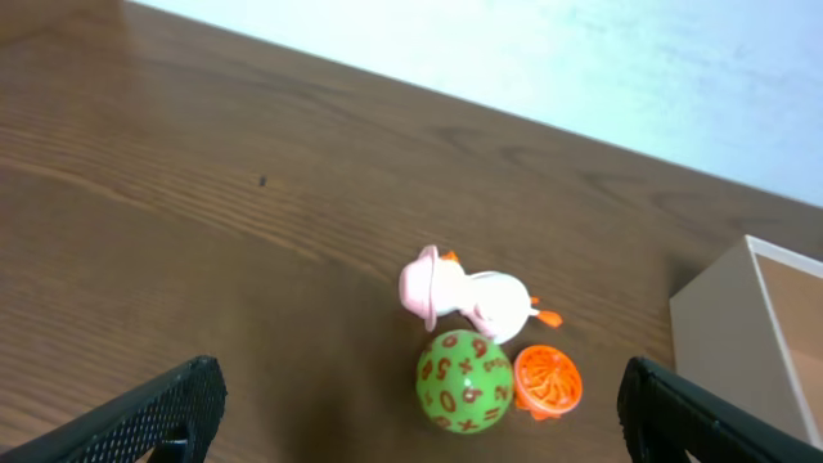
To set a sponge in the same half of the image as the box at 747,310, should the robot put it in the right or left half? right
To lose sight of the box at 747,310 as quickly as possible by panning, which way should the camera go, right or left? left
